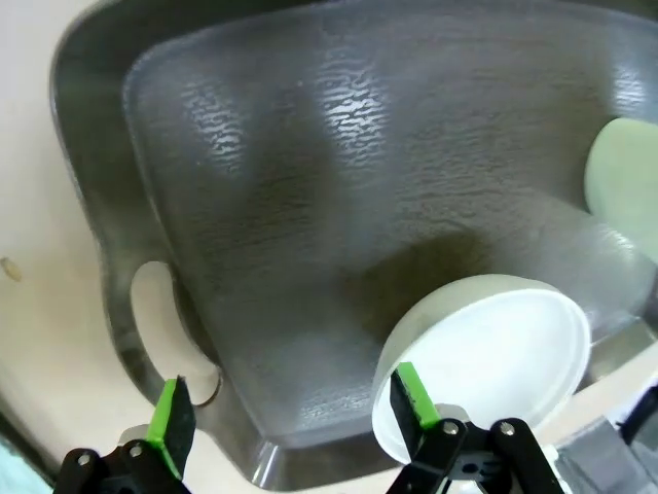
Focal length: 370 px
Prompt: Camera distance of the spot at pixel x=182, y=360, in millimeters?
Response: 181 mm

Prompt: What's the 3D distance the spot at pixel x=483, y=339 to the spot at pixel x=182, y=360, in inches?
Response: 6.1 in

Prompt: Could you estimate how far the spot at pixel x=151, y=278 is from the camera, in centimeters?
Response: 15.6 cm

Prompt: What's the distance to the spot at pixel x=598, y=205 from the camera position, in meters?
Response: 0.177 m

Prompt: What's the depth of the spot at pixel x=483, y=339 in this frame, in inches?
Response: 6.8 in

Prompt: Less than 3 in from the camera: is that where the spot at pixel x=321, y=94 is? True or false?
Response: False

